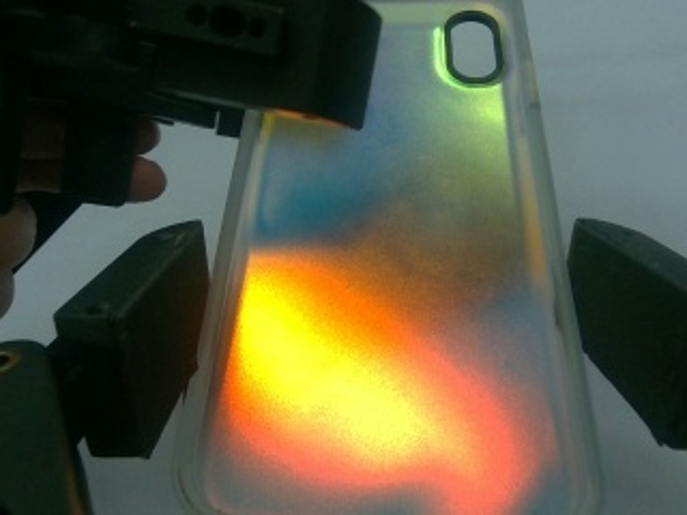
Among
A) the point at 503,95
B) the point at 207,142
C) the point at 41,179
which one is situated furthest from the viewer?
the point at 207,142

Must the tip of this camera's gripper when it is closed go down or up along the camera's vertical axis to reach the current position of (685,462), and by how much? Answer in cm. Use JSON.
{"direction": "down", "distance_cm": 4.6}

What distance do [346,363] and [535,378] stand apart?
0.031 metres

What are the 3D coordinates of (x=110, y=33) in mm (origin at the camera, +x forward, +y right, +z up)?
(82, -41, 39)

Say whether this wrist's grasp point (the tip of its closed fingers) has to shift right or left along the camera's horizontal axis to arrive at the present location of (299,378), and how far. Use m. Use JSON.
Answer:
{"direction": "left", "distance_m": 0.019}

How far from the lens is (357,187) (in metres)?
0.093

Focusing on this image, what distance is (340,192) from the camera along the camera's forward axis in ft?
0.304

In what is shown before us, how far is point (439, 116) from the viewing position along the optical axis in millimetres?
98

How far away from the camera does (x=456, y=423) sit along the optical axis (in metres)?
0.073

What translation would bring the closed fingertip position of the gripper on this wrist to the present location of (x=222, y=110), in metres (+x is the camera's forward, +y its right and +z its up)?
(0.031, -0.048, 0.051)

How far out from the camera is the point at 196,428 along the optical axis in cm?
7.6

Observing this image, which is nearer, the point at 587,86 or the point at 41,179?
the point at 41,179

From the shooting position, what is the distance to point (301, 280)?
3.40 inches

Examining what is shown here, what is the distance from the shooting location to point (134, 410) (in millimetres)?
71

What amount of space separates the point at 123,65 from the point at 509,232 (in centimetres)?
7.7

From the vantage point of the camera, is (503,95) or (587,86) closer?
(503,95)

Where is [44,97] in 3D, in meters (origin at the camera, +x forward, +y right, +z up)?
(0.135, -0.086, 0.046)

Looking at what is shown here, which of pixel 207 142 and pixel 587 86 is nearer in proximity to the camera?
pixel 587 86

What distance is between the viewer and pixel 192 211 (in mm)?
309

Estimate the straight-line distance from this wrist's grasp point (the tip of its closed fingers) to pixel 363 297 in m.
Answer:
0.029

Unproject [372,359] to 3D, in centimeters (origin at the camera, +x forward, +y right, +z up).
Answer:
(8.0, 0.5, -1.7)

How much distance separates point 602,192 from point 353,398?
14.8 cm

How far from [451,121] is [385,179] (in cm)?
2.0

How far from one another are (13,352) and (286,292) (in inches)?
1.63

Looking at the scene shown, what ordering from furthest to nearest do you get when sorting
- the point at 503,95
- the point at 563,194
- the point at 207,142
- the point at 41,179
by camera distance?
the point at 207,142
the point at 563,194
the point at 41,179
the point at 503,95

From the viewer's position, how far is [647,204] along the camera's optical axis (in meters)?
0.164

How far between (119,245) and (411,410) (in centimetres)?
30.4
